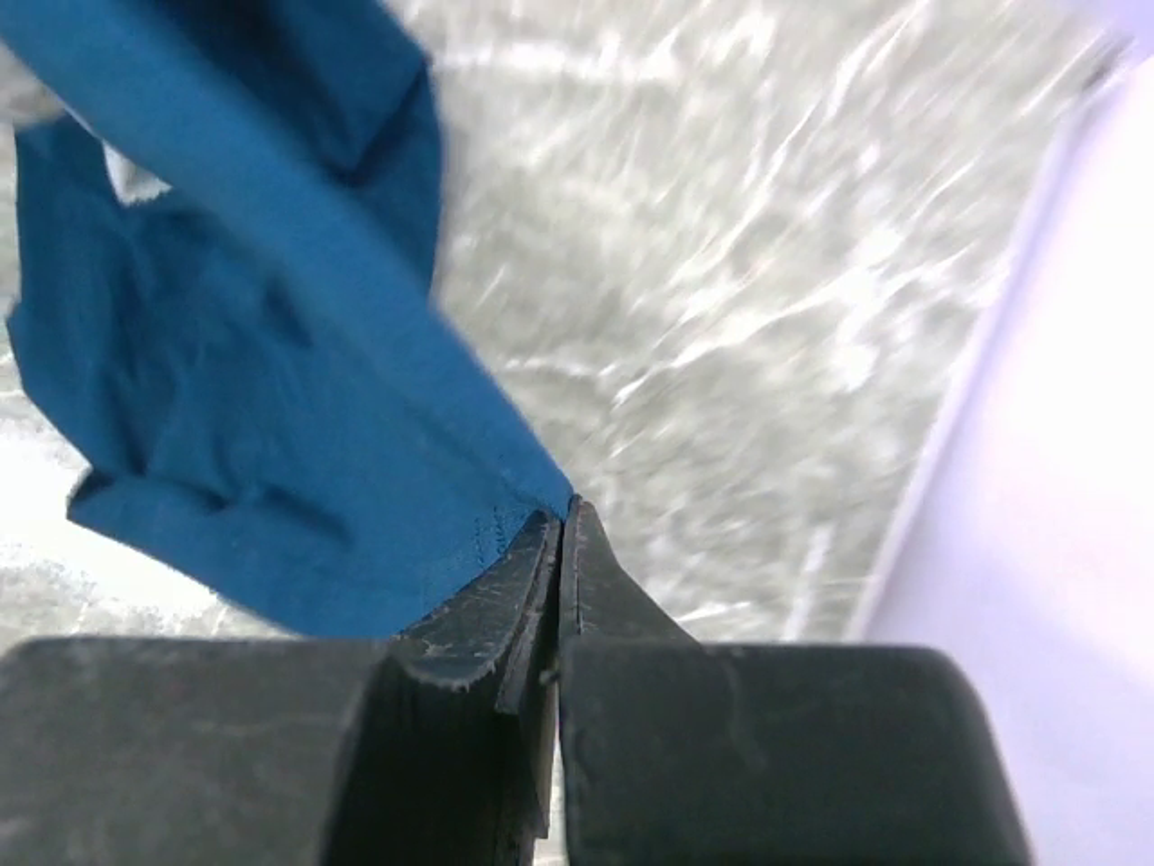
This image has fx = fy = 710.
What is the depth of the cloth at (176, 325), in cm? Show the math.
Actual span: about 21.3 cm
Endpoints: (22, 378), (435, 237)
Apparent span = sqrt((435 - 22)^2 + (378 - 237)^2) = 436 px
Depth = focal length * actual span / apparent span = 710 * 21.3 / 436 = 34.7 cm
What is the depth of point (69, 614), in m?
0.345
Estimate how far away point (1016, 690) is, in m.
0.323
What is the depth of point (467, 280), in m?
0.392
